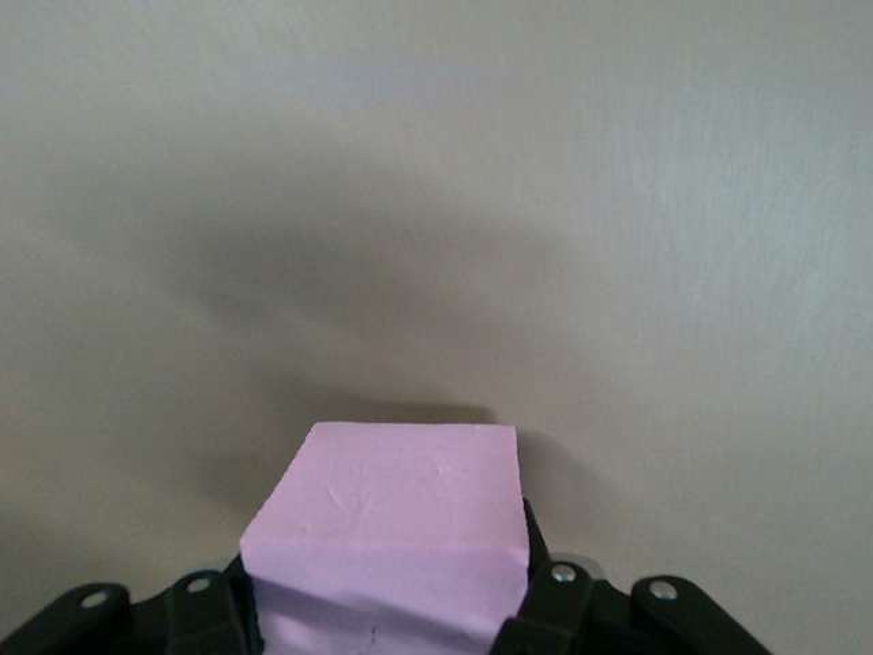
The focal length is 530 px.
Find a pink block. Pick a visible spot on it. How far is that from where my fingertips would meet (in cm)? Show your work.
Where the fingertips would meet: pixel (405, 521), depth ≈ 16.4 cm
Pink block: pixel (386, 546), depth ≈ 10.9 cm
Ahead = object depth - fingertip depth = 10.9 - 16.4 = -5.5 cm
Right of the fingertips ≈ 0.0 cm
Down from the fingertips ≈ -1.5 cm
Distance = √(ahead² + right² + down²) = √((-5.5)² + 0.0² + (-1.5)²) = 5.7 cm
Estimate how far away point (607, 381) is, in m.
0.170
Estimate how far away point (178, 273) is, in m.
0.186
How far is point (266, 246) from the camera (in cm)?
17.9
